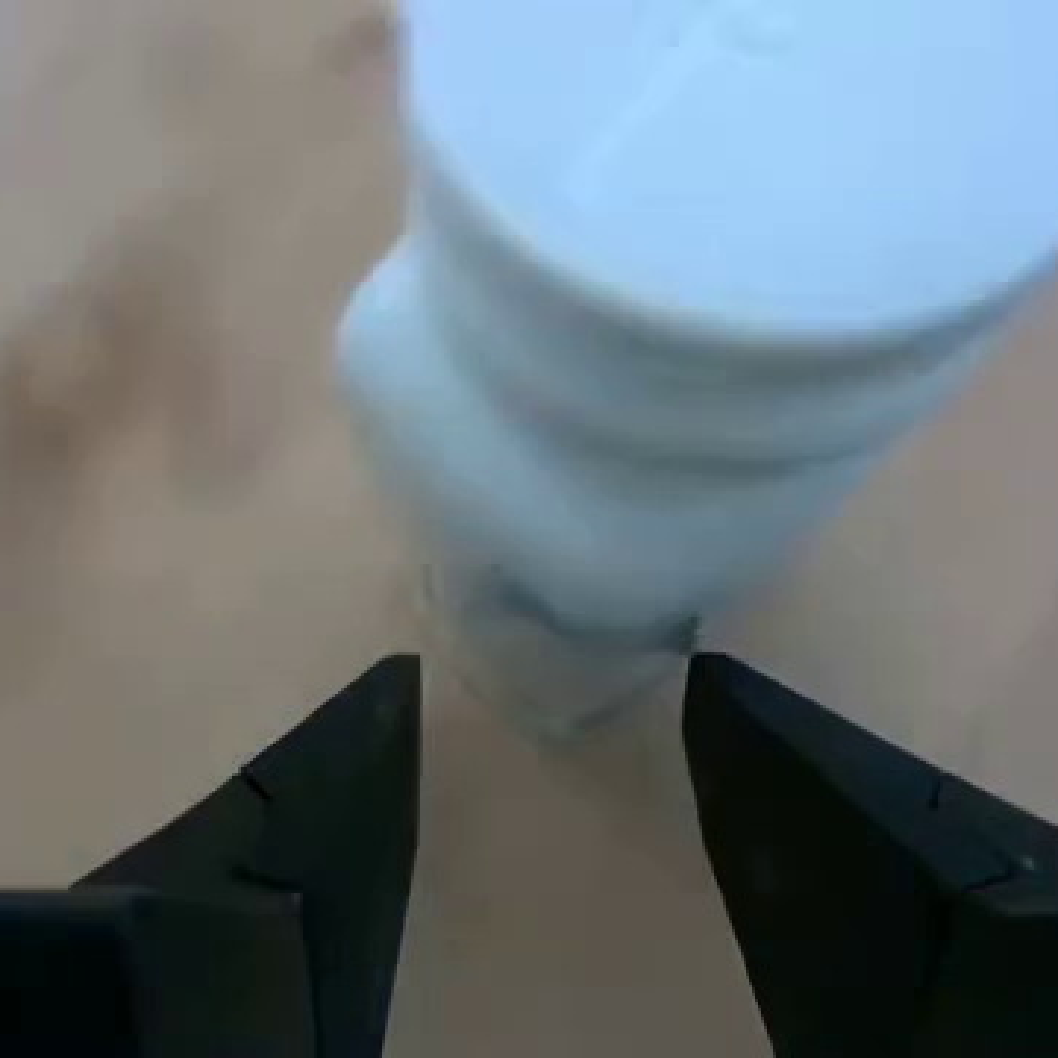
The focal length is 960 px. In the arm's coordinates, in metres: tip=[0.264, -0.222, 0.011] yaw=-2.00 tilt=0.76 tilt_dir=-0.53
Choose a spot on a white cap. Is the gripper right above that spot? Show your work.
White cap: at (768, 133)
Where the gripper would land: (538, 703)
Offset right in the picture ≈ 0.003 m
Offset up in the picture ≈ 0.019 m
Picture right, in the arm's axes = (cos(yaw), sin(yaw)) = (cos(-2.00), sin(-2.00)) = (-0.416, -0.909)
Picture up, in the arm's axes = (-sin(yaw), cos(yaw)) = (0.909, -0.416)
Move = offset right × picture right + offset up × picture up = 0.003 × (-0.416, -0.909) + 0.019 × (0.909, -0.416) = (0.016, -0.011) m
New position = tip + move = (0.264, -0.222) + (0.016, -0.011) = (0.280, -0.233) m
Length of the move = √(0.016² + (-0.011)²) = 0.019 m
Lined up (within 0.02 m)? 0.019 < 0.02, so yes
